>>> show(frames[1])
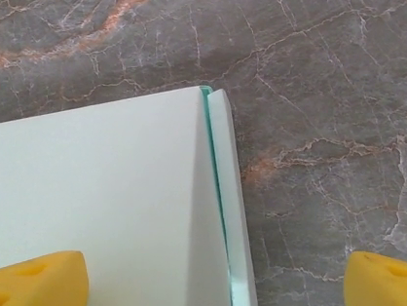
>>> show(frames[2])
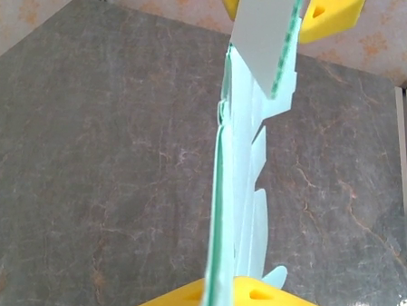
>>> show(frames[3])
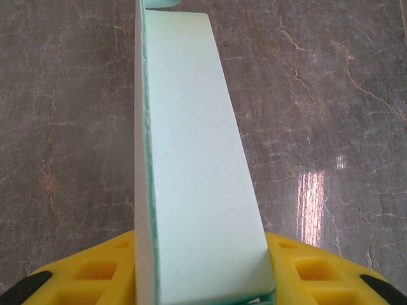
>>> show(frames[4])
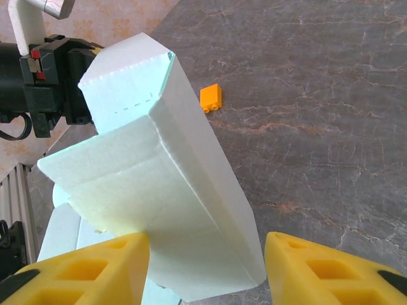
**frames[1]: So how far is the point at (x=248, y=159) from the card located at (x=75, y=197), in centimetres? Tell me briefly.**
Best guess: 8.8 cm.

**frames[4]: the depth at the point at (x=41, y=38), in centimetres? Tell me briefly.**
19.6 cm or so.

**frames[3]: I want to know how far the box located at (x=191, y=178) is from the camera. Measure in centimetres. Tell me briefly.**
About 8.1 cm from the camera.

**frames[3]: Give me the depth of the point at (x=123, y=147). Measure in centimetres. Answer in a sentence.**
Its depth is about 24.1 cm.

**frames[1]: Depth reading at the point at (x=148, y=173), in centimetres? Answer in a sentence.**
That's 11.4 cm.

